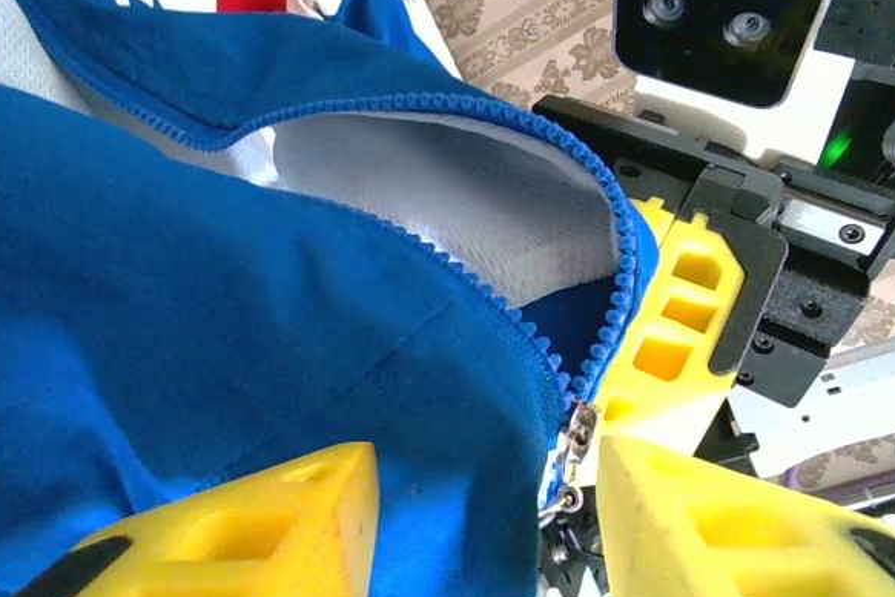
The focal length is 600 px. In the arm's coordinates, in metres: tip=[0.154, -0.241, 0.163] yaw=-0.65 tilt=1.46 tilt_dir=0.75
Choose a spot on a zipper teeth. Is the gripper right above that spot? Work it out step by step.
Zipper teeth: pixel (576, 387)
Where the gripper would land: (461, 479)
Gap right in the picture ≈ 0.013 m
Gap up in the picture ≈ 0.020 m
Picture right, in the arm's axes = (cos(yaw), sin(yaw)) = (cos(-0.65), sin(-0.65)) = (0.796, -0.605)
Picture up, in the arm's axes = (-sin(yaw), cos(yaw)) = (0.605, 0.796)
Move = gap right · picture right + gap up · picture up = 0.013 · (0.796, -0.605) + 0.020 · (0.605, 0.796) = (0.022, 0.008) m
New position = tip + move = (0.154, -0.241) + (0.022, 0.008) = (0.176, -0.233) m
Length of the move = √(0.022² + 0.008²) = 0.023 m
Lined up (within 0.02 m)? 0.023 ≥ 0.02, so no
